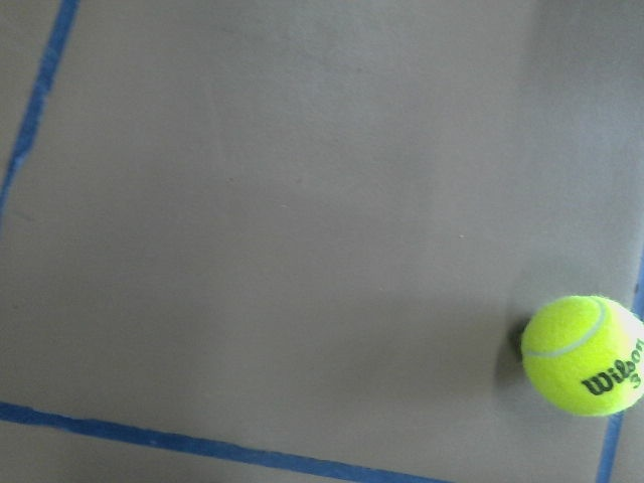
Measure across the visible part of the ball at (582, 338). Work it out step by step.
Actual size ≈ 6.6 cm
Edges: (582, 296), (582, 415)
Size in the image = 415 - 296 = 119 px
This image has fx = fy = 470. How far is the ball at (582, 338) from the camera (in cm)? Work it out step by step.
Distance = focal length × actual size / size in the image = 470 × 6.6 / 119 = 26.1 cm
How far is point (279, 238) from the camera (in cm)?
28.3
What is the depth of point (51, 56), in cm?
26.7
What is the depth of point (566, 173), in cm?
31.1
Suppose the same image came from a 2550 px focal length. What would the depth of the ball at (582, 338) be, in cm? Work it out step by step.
Distance = focal length × actual size / size in the image = 2550 × 6.6 / 119 = 141.4 cm
